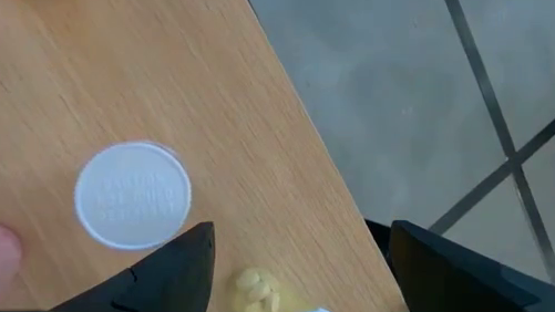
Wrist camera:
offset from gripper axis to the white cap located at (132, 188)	4.4 cm left and 2.3 cm up
